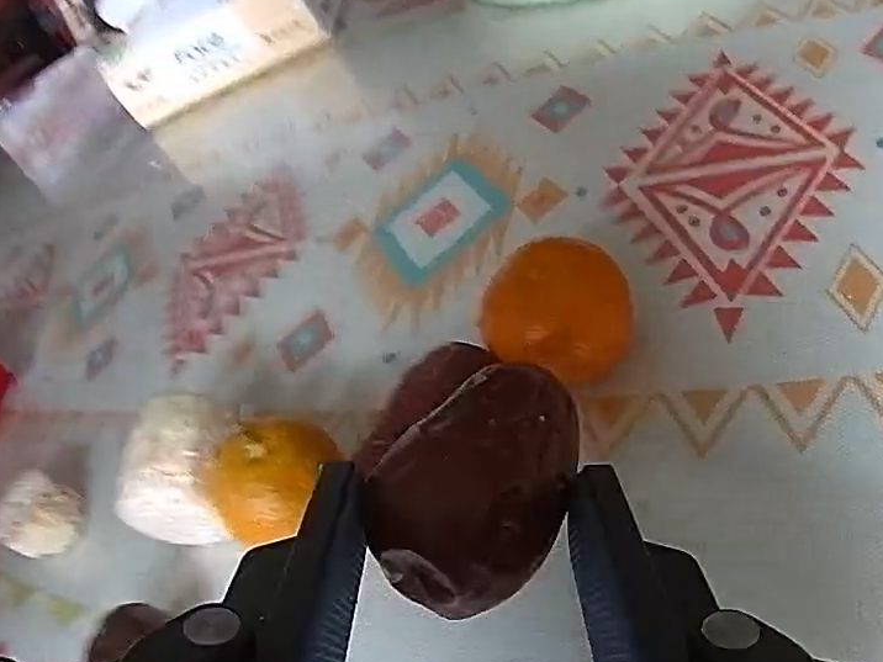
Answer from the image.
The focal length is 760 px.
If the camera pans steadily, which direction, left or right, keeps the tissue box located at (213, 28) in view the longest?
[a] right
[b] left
[b]
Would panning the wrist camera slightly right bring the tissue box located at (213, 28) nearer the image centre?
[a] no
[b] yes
[a]
